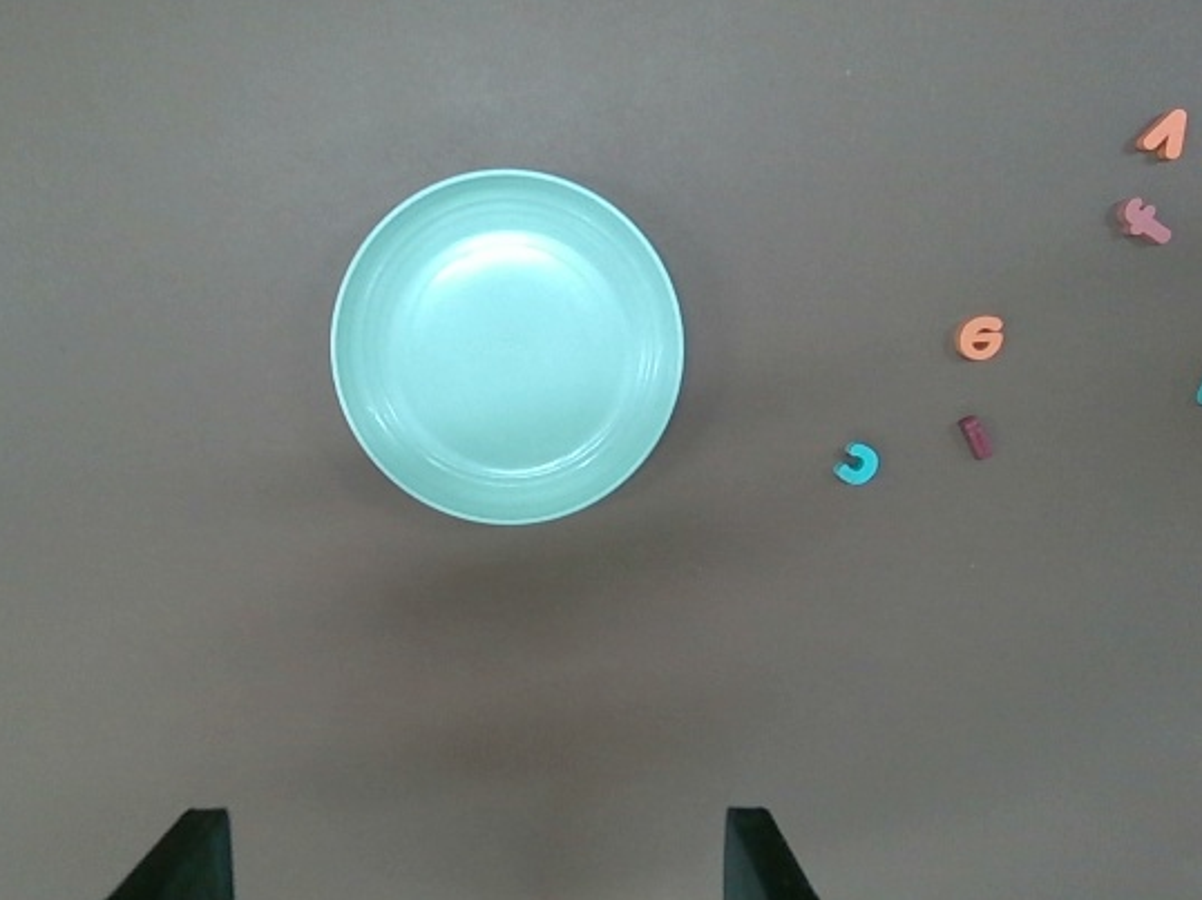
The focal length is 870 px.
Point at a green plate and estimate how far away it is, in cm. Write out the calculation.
Location: (506, 313)
Edge pixels: (382, 222), (632, 472)
Size in pixels = √((632 − 382)² + (472 − 222)²) = 354 px
Real size ≈ 19.6 cm
Depth = focal length × real size / size in pixels = 870 × 19.6 / 354 = 48.2 cm
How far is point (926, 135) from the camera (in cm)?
47.9
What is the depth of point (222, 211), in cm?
48.7
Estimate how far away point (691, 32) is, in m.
0.46
